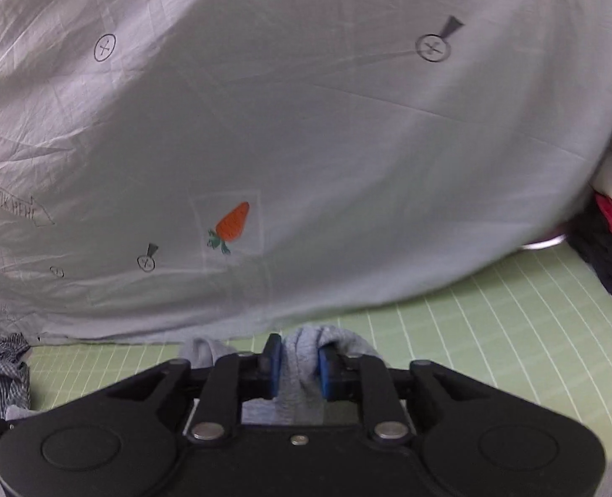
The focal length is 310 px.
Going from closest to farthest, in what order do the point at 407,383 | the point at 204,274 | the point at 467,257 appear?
the point at 407,383
the point at 467,257
the point at 204,274

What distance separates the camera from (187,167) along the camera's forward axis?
0.286m

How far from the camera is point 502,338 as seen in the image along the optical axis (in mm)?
289

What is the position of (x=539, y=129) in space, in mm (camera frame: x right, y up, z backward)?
(244, 128, -241)

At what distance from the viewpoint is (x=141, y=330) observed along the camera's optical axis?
440 millimetres

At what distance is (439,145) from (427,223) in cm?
9.0

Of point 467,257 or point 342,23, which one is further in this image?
point 467,257

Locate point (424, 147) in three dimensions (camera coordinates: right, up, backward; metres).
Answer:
(0.112, 0.096, -0.268)

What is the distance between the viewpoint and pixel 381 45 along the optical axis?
8.42 inches

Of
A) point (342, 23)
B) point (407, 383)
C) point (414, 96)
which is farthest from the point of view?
point (414, 96)

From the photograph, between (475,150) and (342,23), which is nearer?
(342,23)

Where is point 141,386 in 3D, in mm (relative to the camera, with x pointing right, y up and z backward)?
(-45, -37, -71)

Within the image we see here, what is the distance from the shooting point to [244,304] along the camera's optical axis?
1.326ft

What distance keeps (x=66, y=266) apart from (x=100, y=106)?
0.284 meters

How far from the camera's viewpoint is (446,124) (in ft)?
0.826

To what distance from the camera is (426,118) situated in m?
0.250

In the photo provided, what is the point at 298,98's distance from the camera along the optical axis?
0.247 metres

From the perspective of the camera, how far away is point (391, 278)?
1.192ft

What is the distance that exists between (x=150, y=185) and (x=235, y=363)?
0.272 meters

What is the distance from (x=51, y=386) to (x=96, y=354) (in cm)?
13.2

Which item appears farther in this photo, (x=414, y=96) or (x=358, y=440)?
(x=414, y=96)

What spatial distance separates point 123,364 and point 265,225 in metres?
0.332
